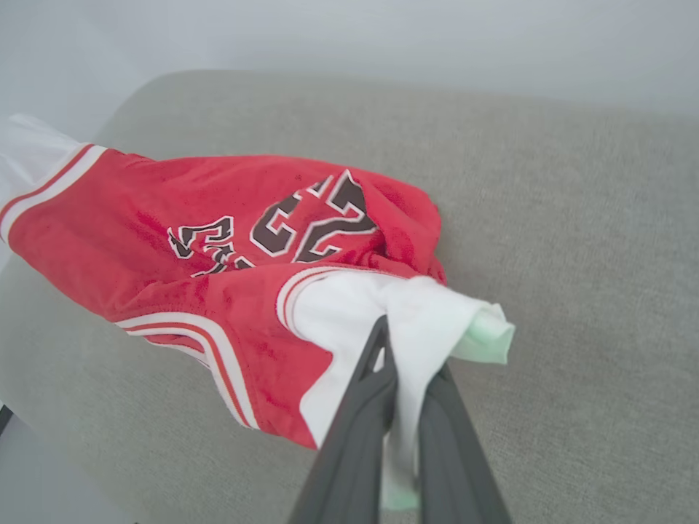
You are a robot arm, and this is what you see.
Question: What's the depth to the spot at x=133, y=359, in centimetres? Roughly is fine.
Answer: roughly 37 centimetres

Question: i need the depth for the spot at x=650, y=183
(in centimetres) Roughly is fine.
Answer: roughly 26 centimetres

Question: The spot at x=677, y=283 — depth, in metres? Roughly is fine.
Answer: roughly 0.22 metres

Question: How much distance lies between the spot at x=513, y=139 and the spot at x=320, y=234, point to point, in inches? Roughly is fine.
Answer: roughly 8 inches

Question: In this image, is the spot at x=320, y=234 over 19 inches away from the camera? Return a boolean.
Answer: false

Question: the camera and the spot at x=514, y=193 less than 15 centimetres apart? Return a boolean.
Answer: false

